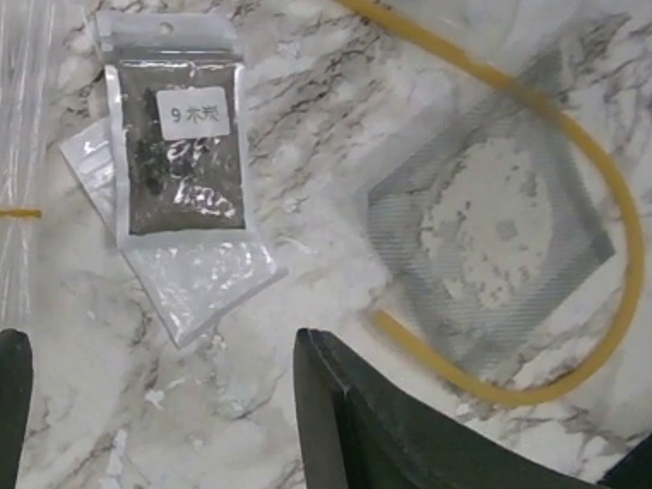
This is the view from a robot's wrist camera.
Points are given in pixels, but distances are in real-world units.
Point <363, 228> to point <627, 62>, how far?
7.5 inches
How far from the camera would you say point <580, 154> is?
16.3 inches
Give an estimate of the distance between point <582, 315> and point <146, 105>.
10.1 inches
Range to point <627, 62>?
17.0 inches
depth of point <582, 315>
16.3 inches
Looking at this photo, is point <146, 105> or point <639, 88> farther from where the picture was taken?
point <639, 88>
